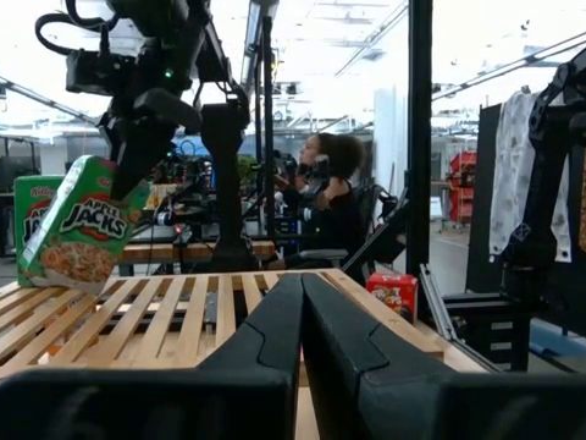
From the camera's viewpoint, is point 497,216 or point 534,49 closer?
point 497,216

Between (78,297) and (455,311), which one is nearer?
(78,297)

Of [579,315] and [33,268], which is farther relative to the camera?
[579,315]

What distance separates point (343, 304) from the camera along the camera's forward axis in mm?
85

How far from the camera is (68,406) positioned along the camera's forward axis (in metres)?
0.034

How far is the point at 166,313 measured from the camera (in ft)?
1.140

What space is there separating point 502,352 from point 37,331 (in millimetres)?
834

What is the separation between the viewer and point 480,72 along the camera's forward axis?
4.601 metres

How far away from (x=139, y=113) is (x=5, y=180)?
603.6 centimetres

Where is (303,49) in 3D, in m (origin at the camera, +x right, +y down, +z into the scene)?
(0.121, -2.076, 4.844)

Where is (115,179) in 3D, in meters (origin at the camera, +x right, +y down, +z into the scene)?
(-0.177, -0.041, 0.382)

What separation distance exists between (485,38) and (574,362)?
3.314 m

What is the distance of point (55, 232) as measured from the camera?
365 mm

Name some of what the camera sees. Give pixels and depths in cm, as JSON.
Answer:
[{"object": "table", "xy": [194, 320], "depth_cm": 32.9}]

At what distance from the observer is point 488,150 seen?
334.2 centimetres

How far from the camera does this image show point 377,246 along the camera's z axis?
79.1 cm

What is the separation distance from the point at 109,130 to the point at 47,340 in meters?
0.229

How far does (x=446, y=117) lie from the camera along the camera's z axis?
4.904 m
